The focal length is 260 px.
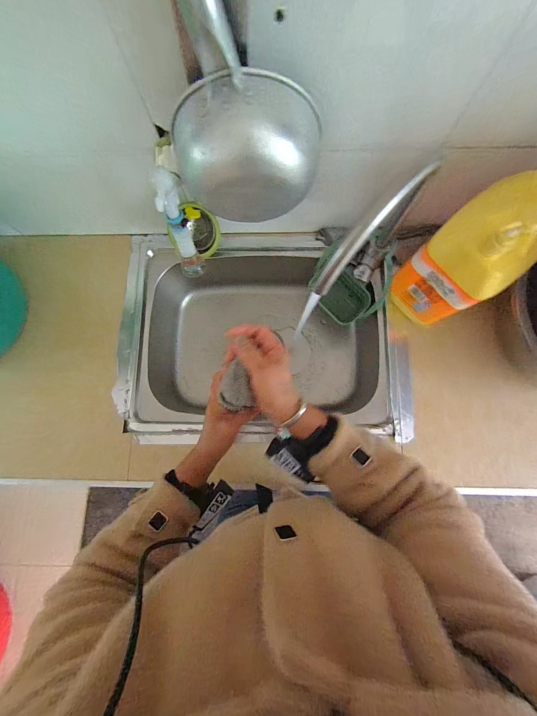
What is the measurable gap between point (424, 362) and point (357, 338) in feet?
0.635

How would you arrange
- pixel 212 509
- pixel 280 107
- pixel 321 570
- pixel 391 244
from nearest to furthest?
1. pixel 321 570
2. pixel 280 107
3. pixel 212 509
4. pixel 391 244

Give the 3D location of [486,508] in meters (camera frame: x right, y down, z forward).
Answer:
(1.034, 0.714, 1.241)

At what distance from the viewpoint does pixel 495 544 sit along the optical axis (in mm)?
1222

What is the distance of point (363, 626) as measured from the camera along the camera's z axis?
170 mm

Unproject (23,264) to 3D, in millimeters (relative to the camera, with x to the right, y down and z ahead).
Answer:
(-565, -216, 601)

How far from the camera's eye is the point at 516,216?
0.311m

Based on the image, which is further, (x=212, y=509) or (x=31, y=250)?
(x=31, y=250)

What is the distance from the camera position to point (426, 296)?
48.2 centimetres

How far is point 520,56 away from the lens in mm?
377

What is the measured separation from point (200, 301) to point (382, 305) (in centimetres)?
49.1

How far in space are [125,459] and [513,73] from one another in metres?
0.946

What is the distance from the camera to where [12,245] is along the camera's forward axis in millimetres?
589

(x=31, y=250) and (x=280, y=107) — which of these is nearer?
(x=280, y=107)

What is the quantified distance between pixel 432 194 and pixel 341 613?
0.677m

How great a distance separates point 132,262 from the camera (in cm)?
62.7

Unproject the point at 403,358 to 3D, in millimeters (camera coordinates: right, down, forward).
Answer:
(297, 2, 574)

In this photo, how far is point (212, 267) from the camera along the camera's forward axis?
74.8cm

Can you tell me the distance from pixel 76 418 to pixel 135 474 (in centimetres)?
17.7

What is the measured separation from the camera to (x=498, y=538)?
1220 millimetres

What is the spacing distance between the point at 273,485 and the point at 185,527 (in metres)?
0.219

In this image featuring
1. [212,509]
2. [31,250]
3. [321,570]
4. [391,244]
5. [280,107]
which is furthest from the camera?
[31,250]

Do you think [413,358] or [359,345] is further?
[359,345]
